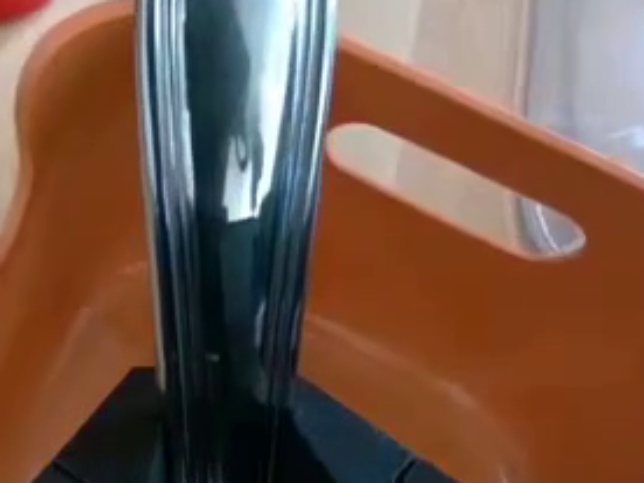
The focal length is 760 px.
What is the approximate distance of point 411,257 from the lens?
0.17m

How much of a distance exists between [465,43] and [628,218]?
11.1 centimetres

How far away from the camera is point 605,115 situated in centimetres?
24.5

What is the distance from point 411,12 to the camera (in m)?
0.24

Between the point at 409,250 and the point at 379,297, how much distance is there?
13mm

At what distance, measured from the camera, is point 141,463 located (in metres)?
0.07

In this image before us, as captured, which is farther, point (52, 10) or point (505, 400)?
point (52, 10)

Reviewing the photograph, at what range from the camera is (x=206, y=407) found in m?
0.08

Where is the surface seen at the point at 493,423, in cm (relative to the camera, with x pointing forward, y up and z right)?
(18.1, -4.1, 3.7)

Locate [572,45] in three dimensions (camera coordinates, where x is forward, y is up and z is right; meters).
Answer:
(0.252, 0.058, 0.073)

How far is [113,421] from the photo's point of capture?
0.08 metres

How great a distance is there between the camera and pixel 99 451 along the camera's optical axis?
7.4cm

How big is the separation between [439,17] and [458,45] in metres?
0.01

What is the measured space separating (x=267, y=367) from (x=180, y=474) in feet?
0.05

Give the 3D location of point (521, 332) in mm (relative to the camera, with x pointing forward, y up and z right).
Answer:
(173, -19, 41)

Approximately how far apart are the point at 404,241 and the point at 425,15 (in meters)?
0.10

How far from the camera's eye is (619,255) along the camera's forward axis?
15.1 cm

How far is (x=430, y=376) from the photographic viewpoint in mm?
182

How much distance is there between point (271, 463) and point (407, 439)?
0.297ft
